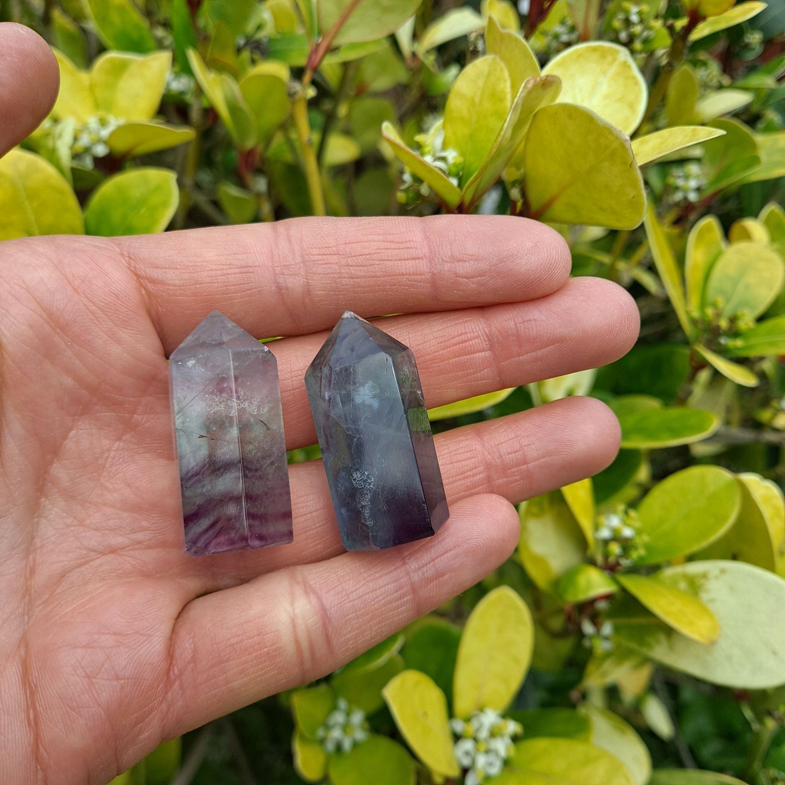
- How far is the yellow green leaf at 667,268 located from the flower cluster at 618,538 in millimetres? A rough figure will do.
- 82 mm.
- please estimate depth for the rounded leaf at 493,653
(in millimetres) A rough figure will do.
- 281 mm.
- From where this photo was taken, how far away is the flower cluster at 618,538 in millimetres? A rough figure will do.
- 296 mm.
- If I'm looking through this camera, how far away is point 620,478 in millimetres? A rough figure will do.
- 311 mm.
